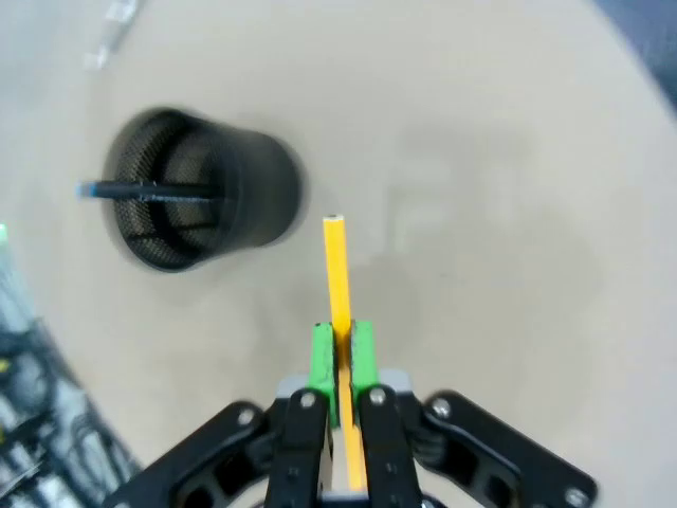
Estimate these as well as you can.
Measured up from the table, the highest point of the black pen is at 103 mm.
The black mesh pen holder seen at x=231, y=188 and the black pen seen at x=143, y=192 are 54 mm apart.
